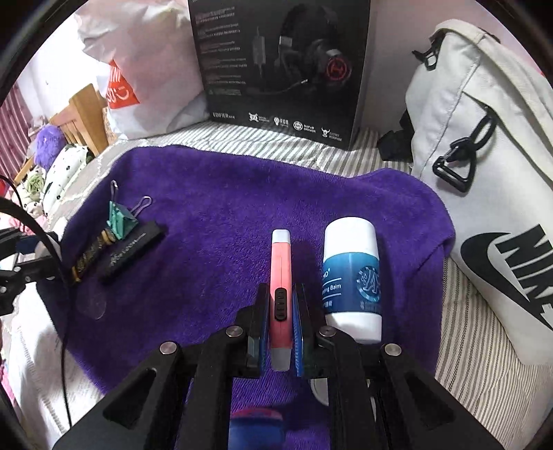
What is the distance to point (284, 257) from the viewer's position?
0.421 ft

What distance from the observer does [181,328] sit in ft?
0.411

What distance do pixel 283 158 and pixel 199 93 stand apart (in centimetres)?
17.7

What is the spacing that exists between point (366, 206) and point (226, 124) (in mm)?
242

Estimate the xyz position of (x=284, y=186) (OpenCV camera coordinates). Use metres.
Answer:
(0.003, -0.039, 0.166)

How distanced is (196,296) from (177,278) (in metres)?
0.022

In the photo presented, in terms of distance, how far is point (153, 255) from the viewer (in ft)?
0.513

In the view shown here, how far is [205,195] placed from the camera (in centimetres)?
18.8

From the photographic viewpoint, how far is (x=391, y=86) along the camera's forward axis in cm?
20.3

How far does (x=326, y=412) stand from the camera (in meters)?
0.094

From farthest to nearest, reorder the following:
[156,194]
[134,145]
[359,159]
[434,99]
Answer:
[134,145] > [359,159] > [156,194] > [434,99]

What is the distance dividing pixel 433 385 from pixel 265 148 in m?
0.256

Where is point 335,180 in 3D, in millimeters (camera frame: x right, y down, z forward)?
(40, -41, 152)

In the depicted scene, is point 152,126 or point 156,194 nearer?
point 156,194

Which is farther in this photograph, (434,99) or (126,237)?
(126,237)

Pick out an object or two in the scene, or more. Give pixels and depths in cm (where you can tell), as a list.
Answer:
- blue-and-white balm tube (352,276): 10.9 cm
- clear cap (91,305)

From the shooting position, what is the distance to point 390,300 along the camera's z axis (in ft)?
0.420

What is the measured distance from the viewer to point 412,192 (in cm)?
13.9
